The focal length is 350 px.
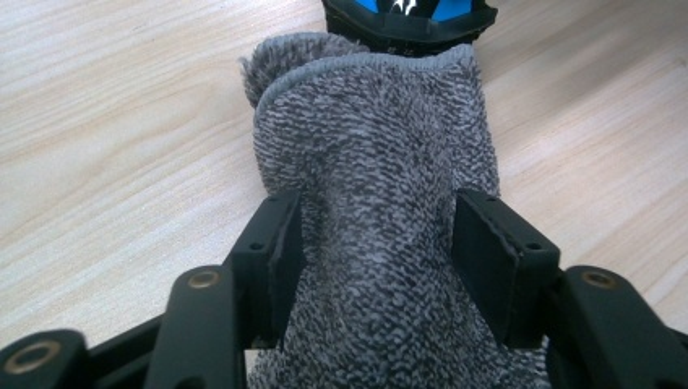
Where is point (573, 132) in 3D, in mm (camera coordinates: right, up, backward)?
(104, 28, -159)

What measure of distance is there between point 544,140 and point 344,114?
10.8 cm

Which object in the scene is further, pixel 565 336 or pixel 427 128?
pixel 427 128

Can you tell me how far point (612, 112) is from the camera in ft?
0.534

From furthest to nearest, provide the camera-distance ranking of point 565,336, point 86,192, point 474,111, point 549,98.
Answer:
point 549,98, point 86,192, point 474,111, point 565,336

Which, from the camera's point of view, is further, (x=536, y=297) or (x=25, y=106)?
(x=25, y=106)

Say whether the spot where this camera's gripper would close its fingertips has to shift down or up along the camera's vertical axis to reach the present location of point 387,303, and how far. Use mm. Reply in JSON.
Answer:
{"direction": "down", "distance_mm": 19}

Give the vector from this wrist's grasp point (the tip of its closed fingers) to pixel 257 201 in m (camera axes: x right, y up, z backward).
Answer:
(-0.045, 0.005, -0.030)

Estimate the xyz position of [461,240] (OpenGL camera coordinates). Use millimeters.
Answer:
(31, -12, -92)

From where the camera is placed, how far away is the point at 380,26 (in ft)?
0.432

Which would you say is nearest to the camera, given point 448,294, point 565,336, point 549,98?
point 565,336

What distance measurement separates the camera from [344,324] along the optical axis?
0.084m

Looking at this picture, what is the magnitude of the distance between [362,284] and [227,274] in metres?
0.033

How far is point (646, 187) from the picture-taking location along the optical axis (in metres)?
0.151

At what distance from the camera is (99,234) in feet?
0.450

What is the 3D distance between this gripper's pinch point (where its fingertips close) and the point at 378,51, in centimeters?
6.8

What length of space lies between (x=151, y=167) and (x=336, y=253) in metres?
0.099

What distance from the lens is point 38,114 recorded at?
6.00 inches

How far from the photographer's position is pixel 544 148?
0.156 m

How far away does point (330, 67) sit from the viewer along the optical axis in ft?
0.324

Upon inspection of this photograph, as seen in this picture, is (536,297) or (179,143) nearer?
(536,297)

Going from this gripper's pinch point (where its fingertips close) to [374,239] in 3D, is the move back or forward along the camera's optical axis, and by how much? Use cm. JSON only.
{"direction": "back", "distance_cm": 2.4}

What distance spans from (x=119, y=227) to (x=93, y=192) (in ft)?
0.065

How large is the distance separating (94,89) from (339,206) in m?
0.137

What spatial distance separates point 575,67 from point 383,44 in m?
0.105

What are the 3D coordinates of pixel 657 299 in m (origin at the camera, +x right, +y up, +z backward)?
(0.123, -0.041, -0.137)

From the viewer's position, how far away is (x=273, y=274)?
71 mm
